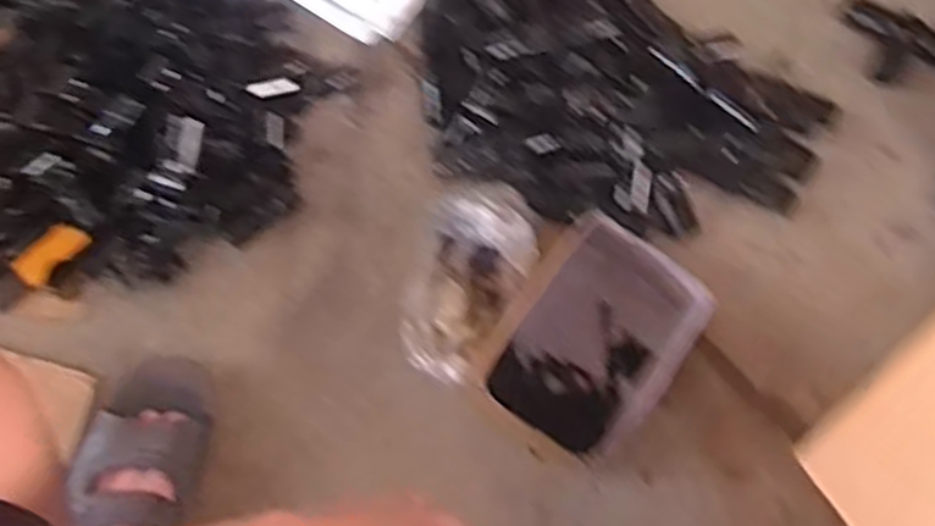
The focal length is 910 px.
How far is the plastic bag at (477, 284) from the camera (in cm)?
85.7
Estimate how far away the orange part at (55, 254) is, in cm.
87.2
